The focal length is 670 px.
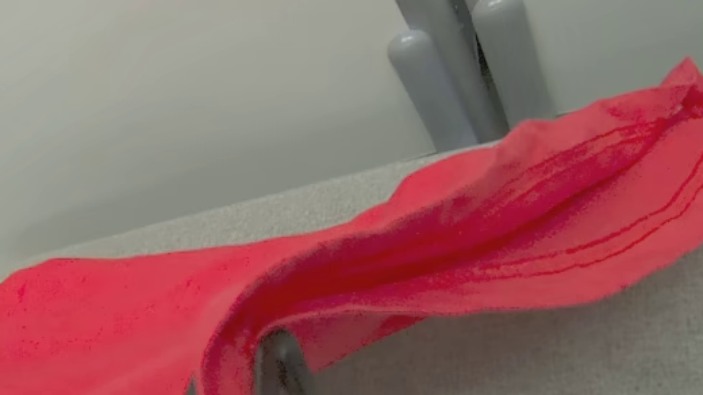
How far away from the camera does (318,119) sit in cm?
63.5

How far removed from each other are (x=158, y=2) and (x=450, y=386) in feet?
1.39

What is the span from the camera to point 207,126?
0.67 metres

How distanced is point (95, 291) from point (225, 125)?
0.37 m

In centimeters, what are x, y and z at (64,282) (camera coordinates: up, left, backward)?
(-4.3, 15.1, -33.1)

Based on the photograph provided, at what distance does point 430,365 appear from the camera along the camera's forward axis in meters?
0.27

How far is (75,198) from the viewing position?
2.541ft

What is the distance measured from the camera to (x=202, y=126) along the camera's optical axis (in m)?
0.67

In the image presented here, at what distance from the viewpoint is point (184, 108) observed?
0.66 m

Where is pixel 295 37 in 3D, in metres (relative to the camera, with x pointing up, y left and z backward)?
(0.128, 0.047, -0.558)

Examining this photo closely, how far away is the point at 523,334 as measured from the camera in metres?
0.26

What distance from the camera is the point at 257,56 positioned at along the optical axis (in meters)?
0.59

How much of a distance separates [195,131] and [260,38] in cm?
15.5

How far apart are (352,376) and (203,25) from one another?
1.252ft
